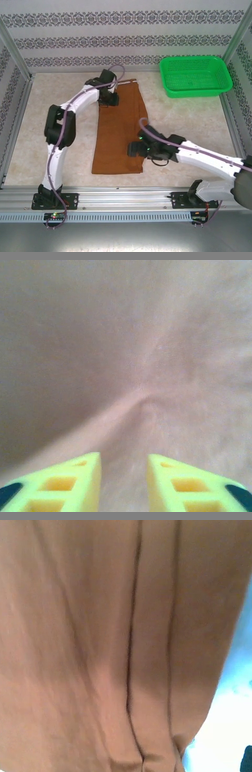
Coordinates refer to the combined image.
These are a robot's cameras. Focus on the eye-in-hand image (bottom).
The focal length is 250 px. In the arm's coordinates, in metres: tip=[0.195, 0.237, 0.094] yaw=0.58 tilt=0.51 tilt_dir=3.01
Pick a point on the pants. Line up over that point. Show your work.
Pants: at (75, 648)
Spot straight below the gripper: (167, 703)
Error right in the picture ≈ -0.069 m
Error up in the picture ≈ 0.034 m
Picture right, in the arm's axes = (cos(yaw), sin(yaw)) = (cos(0.58), sin(0.58)) = (0.836, 0.548)
Picture up, in the arm's axes = (-sin(yaw), cos(yaw)) = (-0.548, 0.836)
Move = error right * picture right + error up * picture up = -0.069 * (0.836, 0.548) + 0.034 * (-0.548, 0.836) = (-0.076, -0.009) m
Goal = tip + move = (0.195, 0.237) + (-0.076, -0.009) = (0.119, 0.228) m
Distance to move = sqrt((-0.076)^2 + (-0.009)^2) = 0.077 m
Already lined up (within 0.02 m)? 0.077 >= 0.02, so no
